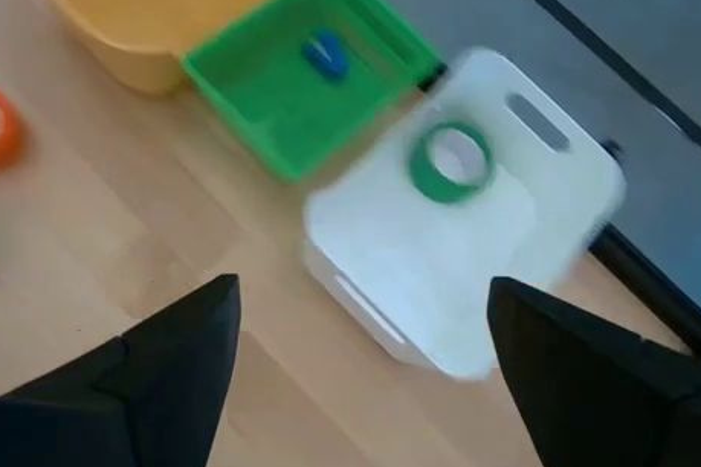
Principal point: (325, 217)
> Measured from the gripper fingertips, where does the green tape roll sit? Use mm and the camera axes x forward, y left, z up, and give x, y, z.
[270, -87, 56]
